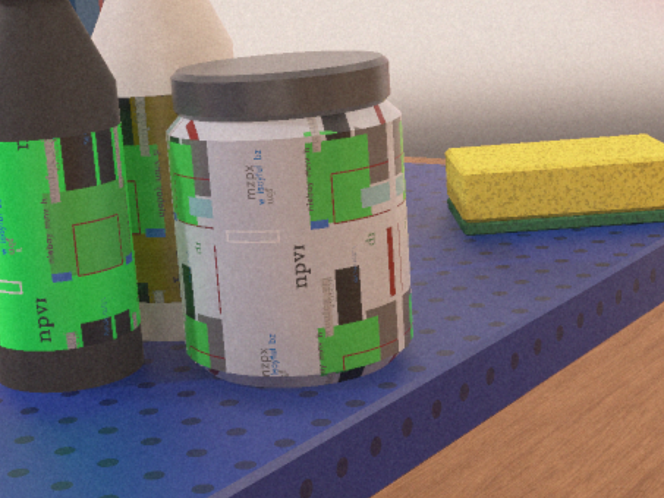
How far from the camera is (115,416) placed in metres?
0.405

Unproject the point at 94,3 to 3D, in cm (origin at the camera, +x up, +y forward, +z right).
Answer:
(13.3, 68.4, -12.8)

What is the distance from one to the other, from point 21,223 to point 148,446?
9.0 centimetres

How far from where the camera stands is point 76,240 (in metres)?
0.421

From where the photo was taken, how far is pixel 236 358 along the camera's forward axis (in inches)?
16.50

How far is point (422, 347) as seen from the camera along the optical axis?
455 millimetres

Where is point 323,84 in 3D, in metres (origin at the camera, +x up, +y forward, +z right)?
(0.051, 0.399, -0.003)

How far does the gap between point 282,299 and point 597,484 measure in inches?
83.70

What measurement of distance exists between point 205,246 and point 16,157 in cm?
6.8

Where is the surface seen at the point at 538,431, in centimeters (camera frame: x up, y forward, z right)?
(-37.5, 269.4, 42.3)

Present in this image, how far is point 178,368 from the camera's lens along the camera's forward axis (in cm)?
44.8

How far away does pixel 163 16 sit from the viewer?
0.457 meters

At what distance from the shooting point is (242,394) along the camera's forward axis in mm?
419

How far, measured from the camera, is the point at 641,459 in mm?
2531

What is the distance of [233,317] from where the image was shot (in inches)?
16.36
